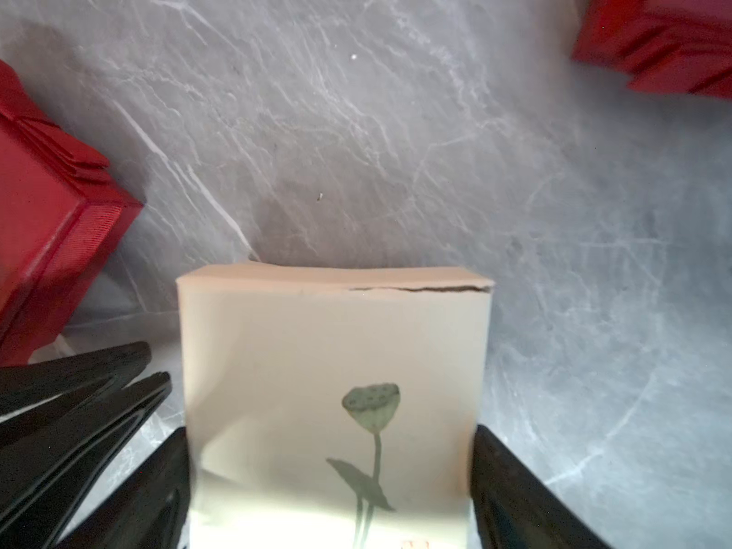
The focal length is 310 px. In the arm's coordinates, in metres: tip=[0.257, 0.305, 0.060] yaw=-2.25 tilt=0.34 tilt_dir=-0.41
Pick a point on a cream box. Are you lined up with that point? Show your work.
Cream box: at (330, 360)
Where the gripper would land: (333, 443)
Error right in the image ≈ 0.000 m
Error up in the image ≈ 0.027 m
Image right, in the arm's axes = (cos(yaw), sin(yaw)) = (cos(-2.25), sin(-2.25)) = (-0.628, -0.778)
Image up, in the arm's axes = (-sin(yaw), cos(yaw)) = (0.778, -0.628)
Move = error right × image right + error up × image up = 0.000 × (-0.628, -0.778) + 0.027 × (0.778, -0.628) = (0.021, -0.017) m
New position = tip + move = (0.257, 0.305) + (0.021, -0.017) = (0.278, 0.288) m
Length of the move = √(0.021² + (-0.017)²) = 0.027 m
Lined up (within 0.02 m)? 0.027 ≥ 0.02, so no
